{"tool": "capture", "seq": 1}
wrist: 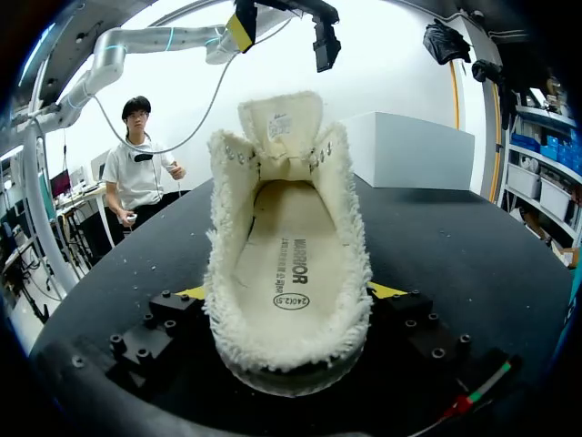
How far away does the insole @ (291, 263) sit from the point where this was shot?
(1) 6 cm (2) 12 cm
(2)
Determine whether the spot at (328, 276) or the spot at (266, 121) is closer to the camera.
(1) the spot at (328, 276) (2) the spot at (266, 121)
(1)
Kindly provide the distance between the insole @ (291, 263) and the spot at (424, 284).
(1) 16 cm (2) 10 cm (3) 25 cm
(2)
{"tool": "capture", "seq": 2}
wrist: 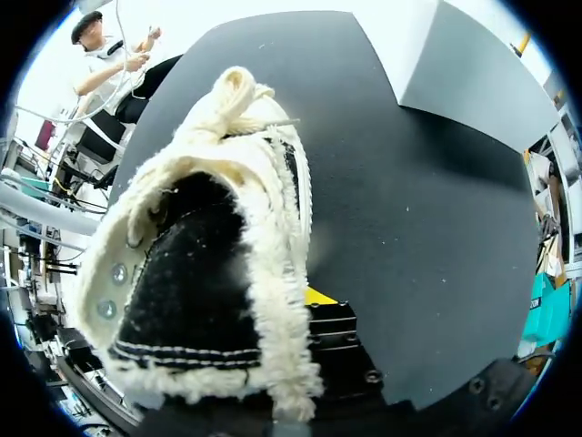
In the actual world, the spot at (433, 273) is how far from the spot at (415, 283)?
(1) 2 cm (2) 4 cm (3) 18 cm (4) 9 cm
(1)
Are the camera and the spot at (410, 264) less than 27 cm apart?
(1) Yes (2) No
(1)
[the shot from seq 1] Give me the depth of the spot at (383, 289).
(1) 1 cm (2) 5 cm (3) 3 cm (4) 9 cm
(4)
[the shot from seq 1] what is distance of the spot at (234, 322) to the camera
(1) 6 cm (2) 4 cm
(1)
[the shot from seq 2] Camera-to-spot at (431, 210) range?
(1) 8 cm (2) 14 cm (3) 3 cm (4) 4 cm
(2)
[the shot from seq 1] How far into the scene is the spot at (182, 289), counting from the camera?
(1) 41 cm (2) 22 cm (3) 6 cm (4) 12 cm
(4)
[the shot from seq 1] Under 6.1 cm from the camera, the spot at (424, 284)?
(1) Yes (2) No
(2)
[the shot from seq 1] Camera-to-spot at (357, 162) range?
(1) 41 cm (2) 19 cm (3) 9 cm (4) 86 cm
(1)
